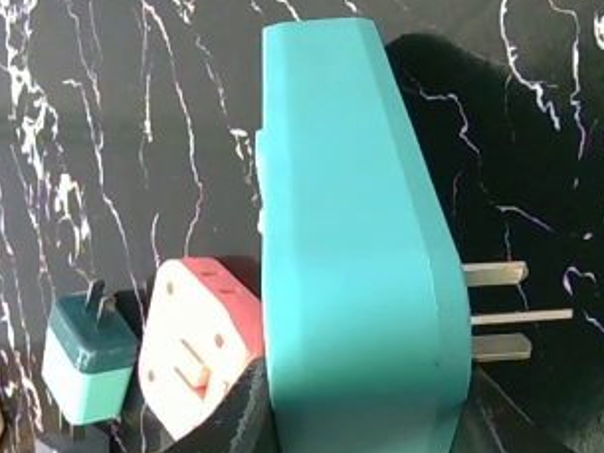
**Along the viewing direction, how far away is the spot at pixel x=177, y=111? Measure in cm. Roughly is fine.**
Roughly 32 cm.

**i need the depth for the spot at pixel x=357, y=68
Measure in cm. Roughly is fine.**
Roughly 18 cm from the viewpoint.

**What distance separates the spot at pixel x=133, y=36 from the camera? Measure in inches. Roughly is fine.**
I'd estimate 13 in.

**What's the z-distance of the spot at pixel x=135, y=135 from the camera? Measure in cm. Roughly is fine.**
34 cm.

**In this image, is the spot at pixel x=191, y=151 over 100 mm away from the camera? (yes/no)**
Yes

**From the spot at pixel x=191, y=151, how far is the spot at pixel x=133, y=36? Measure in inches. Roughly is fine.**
Around 3 in.

